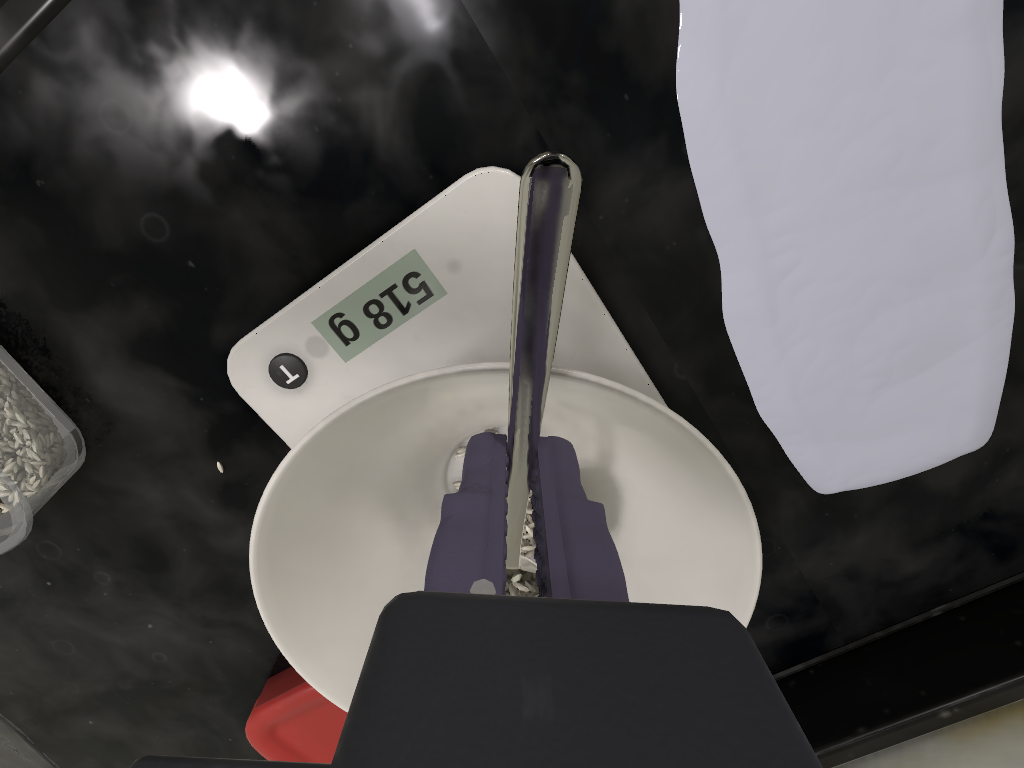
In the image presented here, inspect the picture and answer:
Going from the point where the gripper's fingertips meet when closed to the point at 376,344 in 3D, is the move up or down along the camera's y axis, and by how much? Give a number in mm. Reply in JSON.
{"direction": "up", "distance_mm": 41}

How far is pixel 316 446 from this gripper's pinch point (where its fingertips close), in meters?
0.072

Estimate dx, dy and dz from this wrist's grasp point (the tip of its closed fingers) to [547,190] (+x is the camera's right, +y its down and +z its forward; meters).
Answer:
(0.005, -0.062, -0.052)

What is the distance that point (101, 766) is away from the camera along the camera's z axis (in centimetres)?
41.9

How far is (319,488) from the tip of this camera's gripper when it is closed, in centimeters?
9.0

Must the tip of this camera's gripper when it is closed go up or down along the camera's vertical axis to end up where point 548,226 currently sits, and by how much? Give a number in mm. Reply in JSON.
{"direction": "up", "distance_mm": 57}

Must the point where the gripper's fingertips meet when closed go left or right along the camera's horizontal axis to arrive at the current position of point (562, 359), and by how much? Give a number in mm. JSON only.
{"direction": "right", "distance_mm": 21}

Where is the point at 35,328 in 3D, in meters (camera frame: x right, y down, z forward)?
(-0.235, -0.027, 0.277)

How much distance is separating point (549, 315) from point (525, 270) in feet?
0.042

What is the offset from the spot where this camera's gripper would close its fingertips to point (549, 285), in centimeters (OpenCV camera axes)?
(0.6, -4.5, -3.8)

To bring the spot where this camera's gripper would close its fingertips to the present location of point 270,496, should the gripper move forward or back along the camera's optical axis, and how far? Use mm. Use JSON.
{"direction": "forward", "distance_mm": 26}

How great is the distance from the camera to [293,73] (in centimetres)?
23.1

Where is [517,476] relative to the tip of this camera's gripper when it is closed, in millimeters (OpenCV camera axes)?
(-1, 3, -9)

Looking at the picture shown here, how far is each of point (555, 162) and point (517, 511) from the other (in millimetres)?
98

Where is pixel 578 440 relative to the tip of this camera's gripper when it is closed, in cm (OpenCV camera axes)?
(2.8, 0.3, 8.6)

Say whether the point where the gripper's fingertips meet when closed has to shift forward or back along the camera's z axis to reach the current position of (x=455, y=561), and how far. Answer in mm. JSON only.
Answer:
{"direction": "back", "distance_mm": 64}

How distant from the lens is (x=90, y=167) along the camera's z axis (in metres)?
0.246

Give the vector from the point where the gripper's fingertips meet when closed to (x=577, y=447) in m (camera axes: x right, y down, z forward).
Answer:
(0.028, 0.007, 0.093)

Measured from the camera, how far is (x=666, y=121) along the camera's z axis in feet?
0.779
